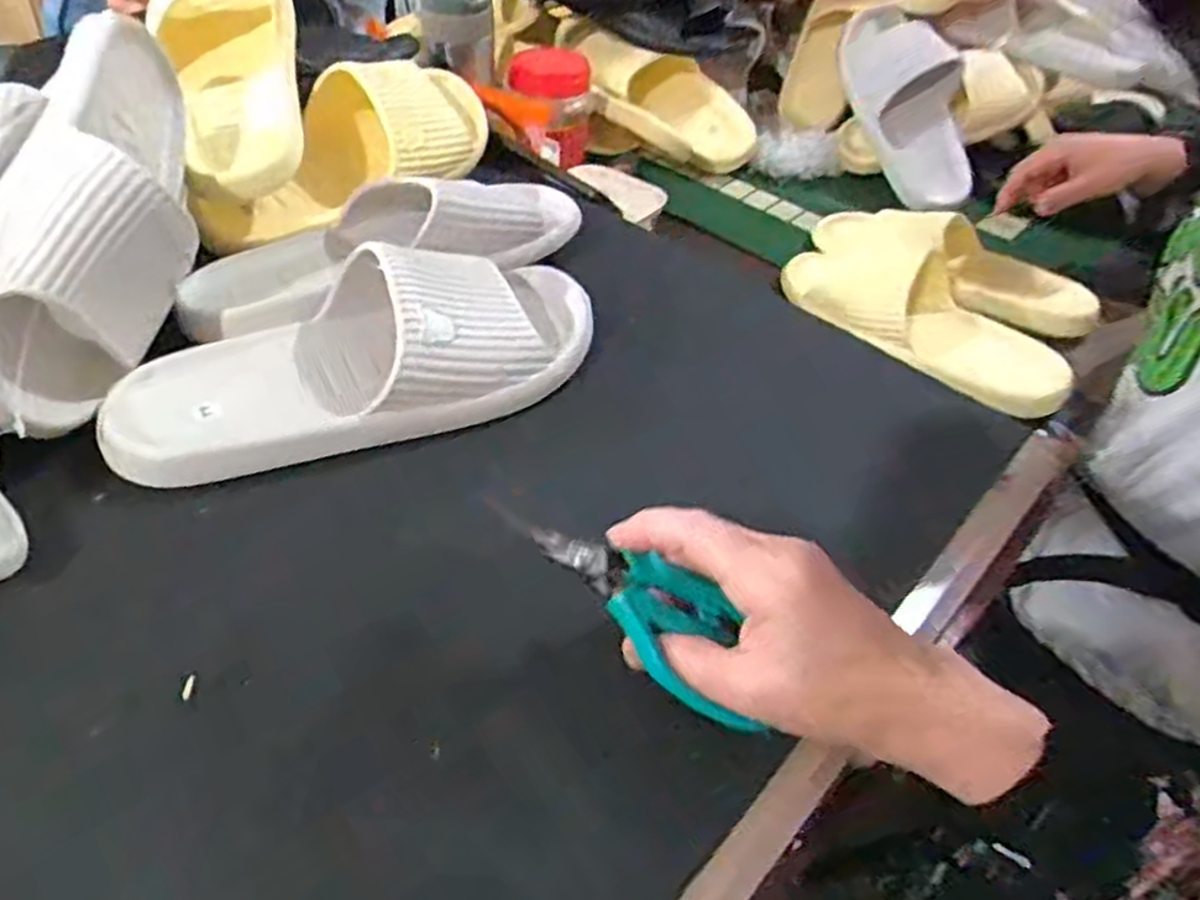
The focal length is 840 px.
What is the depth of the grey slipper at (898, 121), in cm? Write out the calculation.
Edge pixels: (893, 6), (912, 210)
True size parallel to the image plane ≈ 23.5 cm
Size in pixels = sqrt((912 - 893)^2 + (210 - 6)^2) = 205 px
Depth = focal length * true size / size in pixels = 840 * 23.5 / 205 = 96.3 cm
